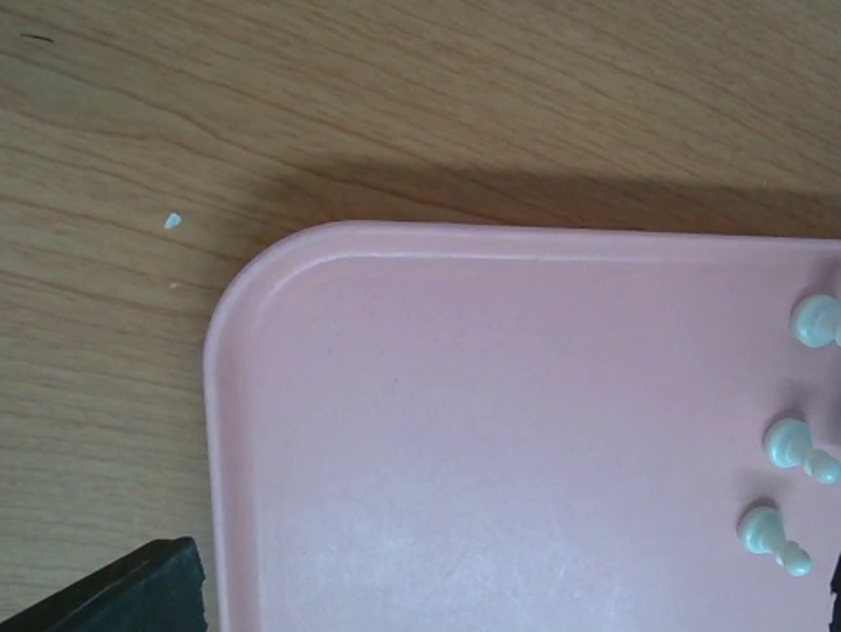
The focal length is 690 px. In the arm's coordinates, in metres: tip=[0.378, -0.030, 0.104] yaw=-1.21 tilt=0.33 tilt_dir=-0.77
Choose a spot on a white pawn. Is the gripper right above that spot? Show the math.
White pawn: at (761, 535)
Where the gripper would land: (415, 376)
Offset right in the image ≈ 0.108 m
Offset up in the image ≈ -0.064 m
Image right, in the arm's axes = (cos(yaw), sin(yaw)) = (cos(-1.21), sin(-1.21)) = (0.353, -0.936)
Image up, in the arm's axes = (-sin(yaw), cos(yaw)) = (0.936, 0.353)
Move = offset right × image right + offset up × image up = 0.108 × (0.353, -0.936) + (-0.064) × (0.936, 0.353) = (-0.022, -0.124) m
Goal = tip + move = (0.378, -0.030) + (-0.022, -0.124) = (0.356, -0.154) m
Length of the move = √((-0.022)² + (-0.124)²) = 0.126 m
Lined up (within 0.02 m)? 0.126 ≥ 0.02, so no
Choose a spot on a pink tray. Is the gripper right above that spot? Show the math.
Pink tray: at (487, 456)
Where the gripper would land: (415, 376)
Offset right in the image ≈ 0.018 m
Offset up in the image ≈ -0.025 m
Image right, in the arm's axes = (cos(yaw), sin(yaw)) = (cos(-1.21), sin(-1.21)) = (0.353, -0.936)
Image up, in the arm's axes = (-sin(yaw), cos(yaw)) = (0.936, 0.353)
Move = offset right × image right + offset up × image up = 0.018 × (0.353, -0.936) + (-0.025) × (0.936, 0.353) = (-0.017, -0.026) m
Goal = tip + move = (0.378, -0.030) + (-0.017, -0.026) = (0.361, -0.056) m
Length of the move = √((-0.017)² + (-0.026)²) = 0.031 m
Lined up (within 0.02 m)? 0.031 ≥ 0.02, so no
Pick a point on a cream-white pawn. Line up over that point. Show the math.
Cream-white pawn: at (789, 442)
Where the gripper would land: (415, 376)
Offset right in the image ≈ 0.113 m
Offset up in the image ≈ -0.032 m
Image right, in the arm's axes = (cos(yaw), sin(yaw)) = (cos(-1.21), sin(-1.21)) = (0.353, -0.936)
Image up, in the arm's axes = (-sin(yaw), cos(yaw)) = (0.936, 0.353)
Move = offset right × image right + offset up × image up = 0.113 × (0.353, -0.936) + (-0.032) × (0.936, 0.353) = (0.010, -0.117) m
Goal = tip + move = (0.378, -0.030) + (0.010, -0.117) = (0.388, -0.147) m
Length of the move = √(0.010² + (-0.117)²) = 0.117 m
Already lined up (within 0.02 m)? 0.117 ≥ 0.02, so no
